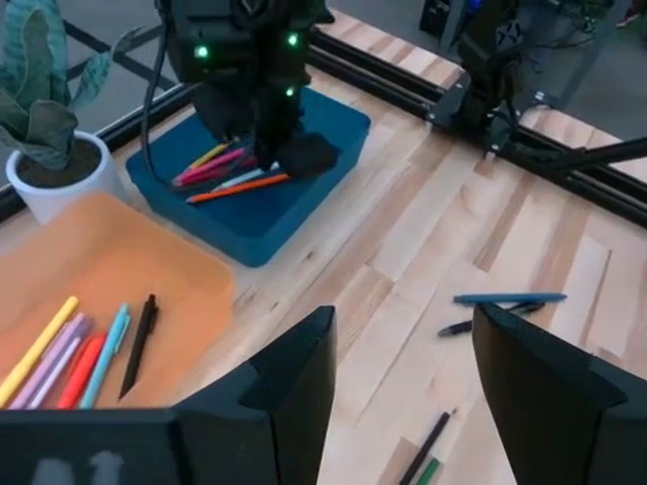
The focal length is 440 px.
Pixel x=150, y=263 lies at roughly 49.3 cm from the camera.
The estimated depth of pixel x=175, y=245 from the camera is 45.2 cm.
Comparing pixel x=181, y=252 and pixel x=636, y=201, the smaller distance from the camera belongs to pixel x=181, y=252.
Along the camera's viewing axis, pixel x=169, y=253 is 47.0 cm out.
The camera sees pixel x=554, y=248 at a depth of 55.7 cm.
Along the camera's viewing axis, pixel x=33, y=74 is 40.2 cm out.
